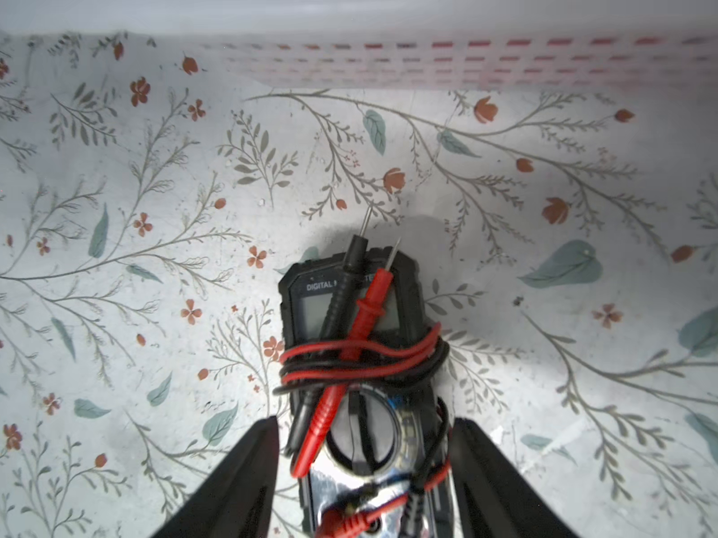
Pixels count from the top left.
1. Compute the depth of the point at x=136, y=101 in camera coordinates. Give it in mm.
198 mm
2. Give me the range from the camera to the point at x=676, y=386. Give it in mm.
131 mm
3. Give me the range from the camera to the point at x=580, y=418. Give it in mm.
140 mm
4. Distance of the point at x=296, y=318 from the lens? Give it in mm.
141 mm
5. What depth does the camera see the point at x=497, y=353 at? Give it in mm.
149 mm
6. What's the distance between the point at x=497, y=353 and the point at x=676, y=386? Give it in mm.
76 mm
